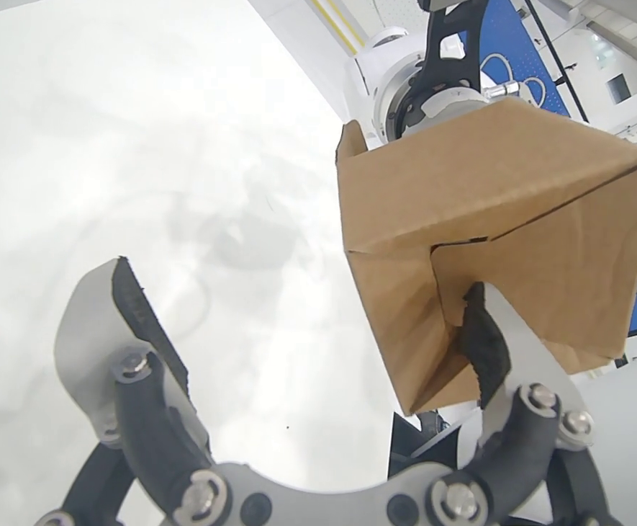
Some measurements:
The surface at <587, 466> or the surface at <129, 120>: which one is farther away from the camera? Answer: surface at <129, 120>
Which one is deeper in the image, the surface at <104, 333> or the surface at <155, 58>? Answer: surface at <155, 58>
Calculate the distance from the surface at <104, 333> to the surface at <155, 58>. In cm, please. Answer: 41.8
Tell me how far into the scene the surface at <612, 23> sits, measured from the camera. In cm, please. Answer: 436.8
